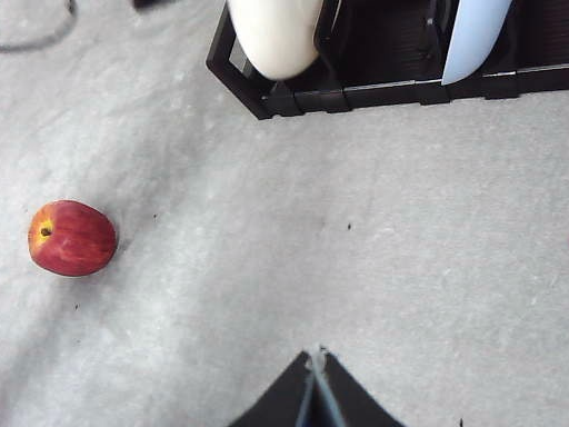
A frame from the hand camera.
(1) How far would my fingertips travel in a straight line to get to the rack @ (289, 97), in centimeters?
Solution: 34.5 centimeters.
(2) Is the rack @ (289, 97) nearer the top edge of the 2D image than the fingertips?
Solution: Yes.
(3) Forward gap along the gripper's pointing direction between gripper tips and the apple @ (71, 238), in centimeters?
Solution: 32.3 centimeters.
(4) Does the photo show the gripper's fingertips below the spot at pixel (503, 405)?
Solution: No.
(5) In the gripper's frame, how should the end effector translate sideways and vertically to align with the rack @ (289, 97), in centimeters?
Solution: Left 2.6 centimeters, then up 5.1 centimeters.
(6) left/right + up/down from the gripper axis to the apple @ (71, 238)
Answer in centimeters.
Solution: Left 22.7 centimeters, then down 7.1 centimeters.
